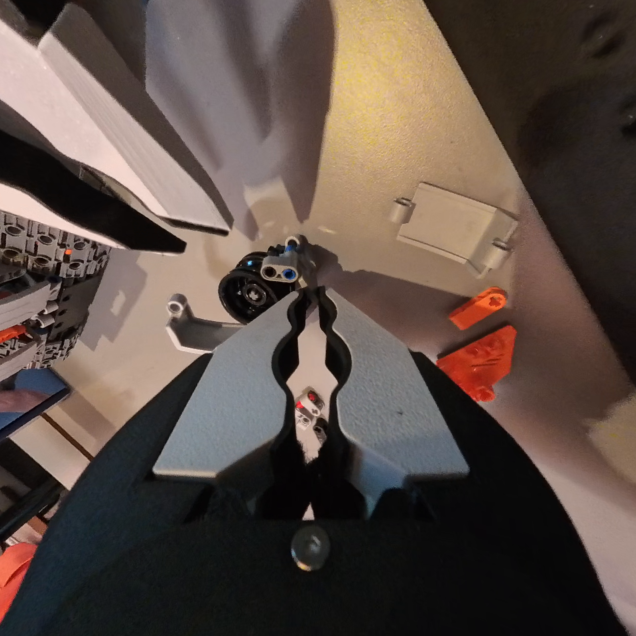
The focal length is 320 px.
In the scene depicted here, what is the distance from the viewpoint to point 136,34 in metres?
0.09

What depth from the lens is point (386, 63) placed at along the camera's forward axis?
0.12 m

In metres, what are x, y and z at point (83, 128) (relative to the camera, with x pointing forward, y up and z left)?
(0.072, 0.043, 0.053)

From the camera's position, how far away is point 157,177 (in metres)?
0.09

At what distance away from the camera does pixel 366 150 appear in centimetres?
13.2

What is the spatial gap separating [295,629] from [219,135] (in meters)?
0.17

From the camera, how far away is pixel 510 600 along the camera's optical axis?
4.3 centimetres

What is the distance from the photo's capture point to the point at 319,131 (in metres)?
0.14

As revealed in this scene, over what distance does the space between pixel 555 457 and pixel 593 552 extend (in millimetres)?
80

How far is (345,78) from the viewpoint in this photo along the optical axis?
0.12 m

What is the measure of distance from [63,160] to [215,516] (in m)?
0.12

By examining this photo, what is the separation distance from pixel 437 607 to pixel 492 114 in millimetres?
132

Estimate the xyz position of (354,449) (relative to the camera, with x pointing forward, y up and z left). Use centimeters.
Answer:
(6.8, -2.8, -0.8)

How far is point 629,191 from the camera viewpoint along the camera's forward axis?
0.10 m

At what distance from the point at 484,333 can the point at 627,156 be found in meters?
0.08

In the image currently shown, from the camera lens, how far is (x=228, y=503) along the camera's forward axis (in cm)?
5.7

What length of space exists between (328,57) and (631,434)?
209mm

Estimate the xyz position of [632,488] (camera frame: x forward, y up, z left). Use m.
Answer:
(0.163, -0.086, -0.158)
